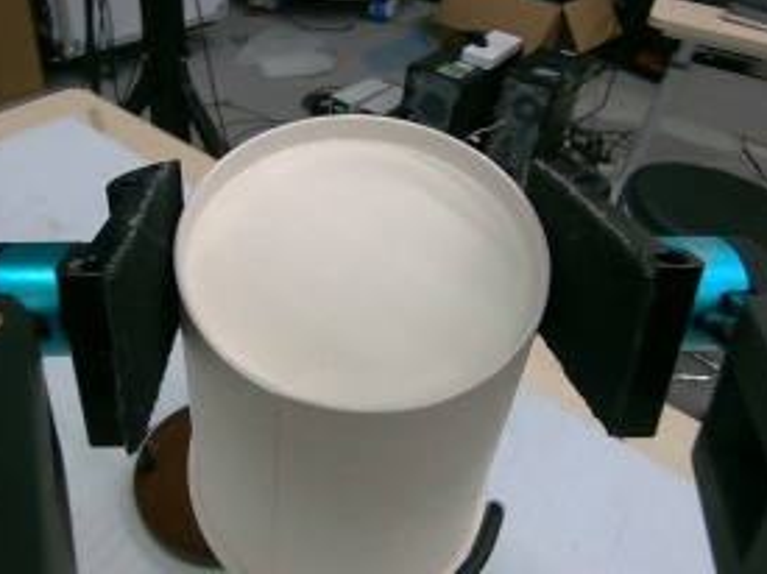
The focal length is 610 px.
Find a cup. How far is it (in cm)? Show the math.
Position in the image: (355, 241)
Endpoints: (185, 344), (528, 344)
Size in pixels = 528 - 185 = 343 px
Real size ~ 4.9 cm
Depth = focal length * real size / size in pixels = 610 * 4.9 / 343 = 8.7 cm
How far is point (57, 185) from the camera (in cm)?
59.9
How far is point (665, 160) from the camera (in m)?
2.020
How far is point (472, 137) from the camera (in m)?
1.669
